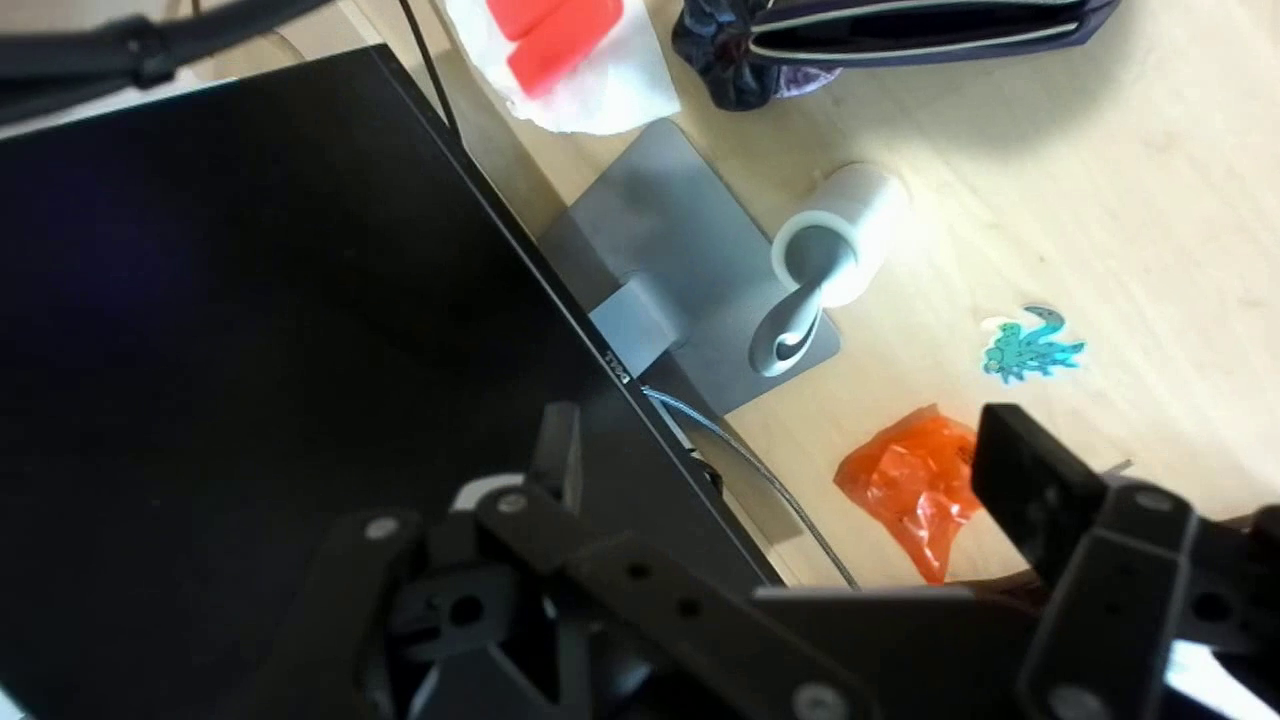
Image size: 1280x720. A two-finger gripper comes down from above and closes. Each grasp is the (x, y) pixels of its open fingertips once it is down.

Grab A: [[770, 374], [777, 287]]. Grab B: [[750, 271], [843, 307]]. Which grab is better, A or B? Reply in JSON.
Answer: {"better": "A", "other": "misses"}

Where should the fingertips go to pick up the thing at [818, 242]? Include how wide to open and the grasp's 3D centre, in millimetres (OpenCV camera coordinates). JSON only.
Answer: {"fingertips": [[733, 323], [826, 317]], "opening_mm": 54, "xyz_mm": [73, -23, 401]}

